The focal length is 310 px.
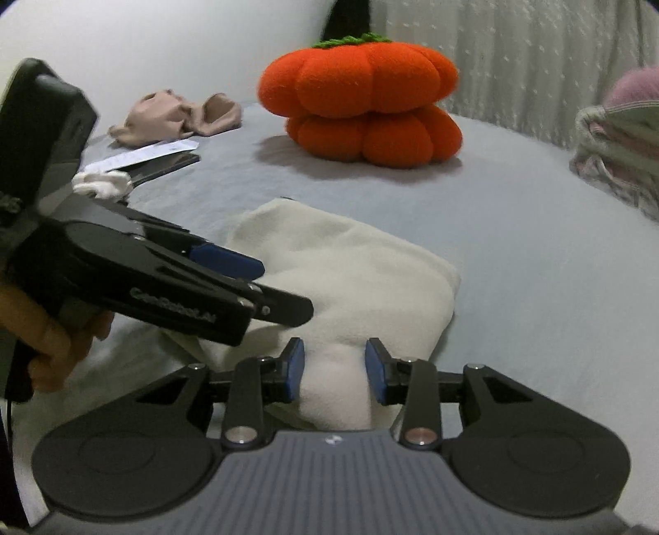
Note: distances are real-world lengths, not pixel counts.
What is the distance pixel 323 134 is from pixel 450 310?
0.423 m

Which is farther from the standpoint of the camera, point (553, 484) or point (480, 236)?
point (480, 236)

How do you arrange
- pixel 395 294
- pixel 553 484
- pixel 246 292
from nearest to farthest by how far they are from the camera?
pixel 553 484, pixel 246 292, pixel 395 294

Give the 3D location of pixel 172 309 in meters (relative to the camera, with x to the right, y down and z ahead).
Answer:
(-0.058, 0.012, 0.100)

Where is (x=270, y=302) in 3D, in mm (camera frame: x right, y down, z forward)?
(-30, 13, 144)

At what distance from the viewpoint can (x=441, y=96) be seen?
0.452 metres

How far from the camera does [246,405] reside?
70 millimetres

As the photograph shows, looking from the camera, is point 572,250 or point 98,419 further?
point 572,250

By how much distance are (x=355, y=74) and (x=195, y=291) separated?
41.2 cm

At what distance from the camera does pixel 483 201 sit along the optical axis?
0.415 meters

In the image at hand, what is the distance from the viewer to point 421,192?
16.70 inches

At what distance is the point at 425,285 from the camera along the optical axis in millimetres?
175

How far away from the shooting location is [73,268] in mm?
75

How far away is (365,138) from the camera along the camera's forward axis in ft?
1.587

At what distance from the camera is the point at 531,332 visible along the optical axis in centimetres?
21.5

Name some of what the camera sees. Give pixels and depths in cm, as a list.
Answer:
- pumpkin cushion (363, 99): 40.6 cm

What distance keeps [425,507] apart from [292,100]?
0.518 meters

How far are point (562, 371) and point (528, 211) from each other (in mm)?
312
